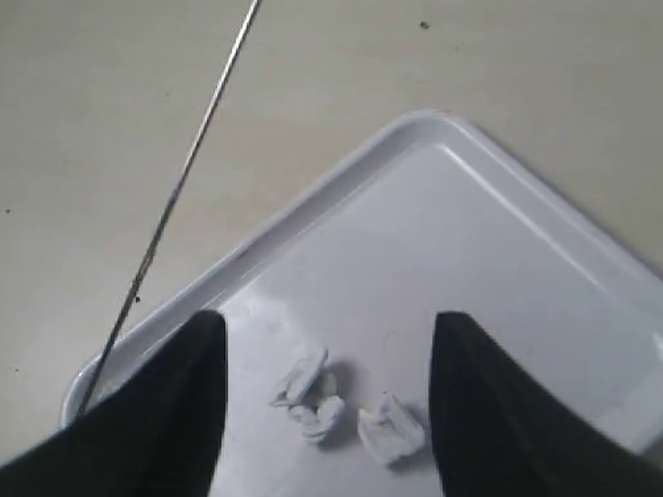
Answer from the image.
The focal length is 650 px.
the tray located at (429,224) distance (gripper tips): 210 mm
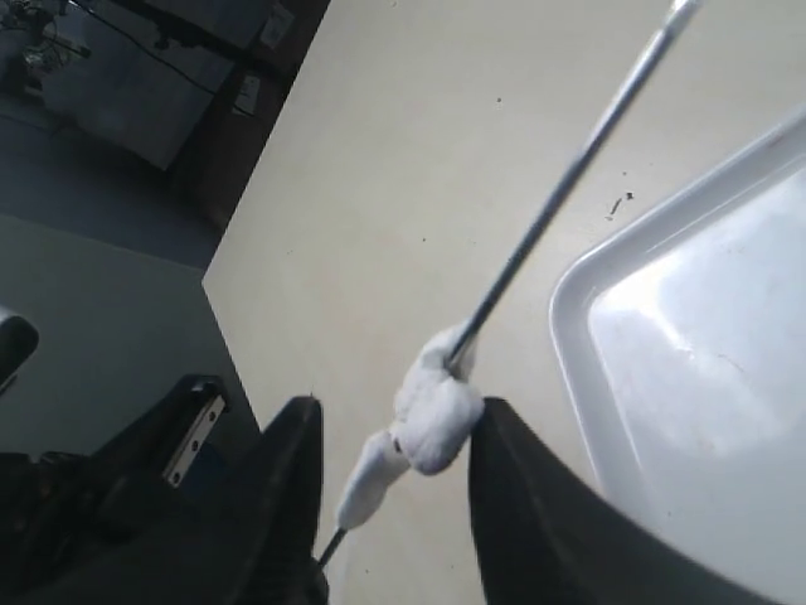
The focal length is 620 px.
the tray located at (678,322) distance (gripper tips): 181 mm
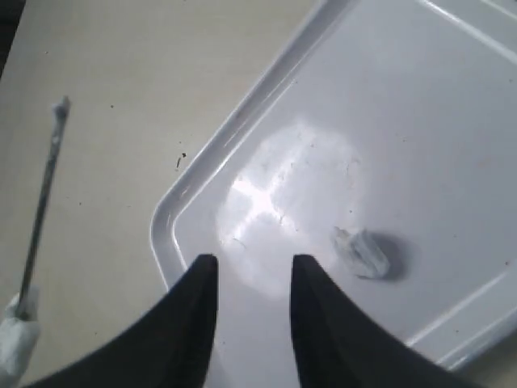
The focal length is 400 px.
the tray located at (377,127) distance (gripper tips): 123 mm
